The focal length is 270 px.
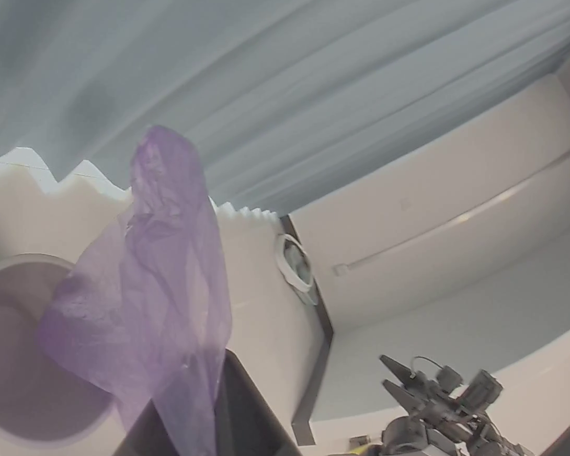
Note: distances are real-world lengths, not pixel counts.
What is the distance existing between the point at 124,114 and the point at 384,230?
191.9cm

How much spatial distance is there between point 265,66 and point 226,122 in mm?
156

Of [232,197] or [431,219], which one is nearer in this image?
[232,197]

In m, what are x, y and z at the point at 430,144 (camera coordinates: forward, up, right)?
(1.910, 0.579, 1.084)

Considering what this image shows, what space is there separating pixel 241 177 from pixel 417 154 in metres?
1.47

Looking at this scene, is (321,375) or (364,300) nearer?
(321,375)

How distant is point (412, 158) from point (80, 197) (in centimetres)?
204.9

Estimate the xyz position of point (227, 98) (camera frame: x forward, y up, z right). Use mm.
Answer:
(558, 290, -117)

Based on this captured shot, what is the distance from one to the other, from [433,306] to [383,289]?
41.5cm

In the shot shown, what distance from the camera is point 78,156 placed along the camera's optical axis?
0.44m

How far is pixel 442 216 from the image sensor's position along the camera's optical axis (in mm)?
1955

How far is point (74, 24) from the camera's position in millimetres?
196

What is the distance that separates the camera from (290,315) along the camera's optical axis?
160.6 centimetres

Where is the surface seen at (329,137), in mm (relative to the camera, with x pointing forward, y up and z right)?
(1038, 340, 181)

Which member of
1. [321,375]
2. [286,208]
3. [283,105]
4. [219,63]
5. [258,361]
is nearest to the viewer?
[219,63]

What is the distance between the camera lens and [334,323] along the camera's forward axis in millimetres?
2134

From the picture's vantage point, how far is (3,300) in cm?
26.3

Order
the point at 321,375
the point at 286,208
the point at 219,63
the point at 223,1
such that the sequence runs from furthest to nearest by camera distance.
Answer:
the point at 286,208
the point at 321,375
the point at 219,63
the point at 223,1

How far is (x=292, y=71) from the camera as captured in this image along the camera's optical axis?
21.42 inches

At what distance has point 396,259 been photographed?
6.660 feet

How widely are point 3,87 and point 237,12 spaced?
1.216 ft

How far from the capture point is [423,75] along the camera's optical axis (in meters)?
0.83

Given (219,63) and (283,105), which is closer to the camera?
(219,63)
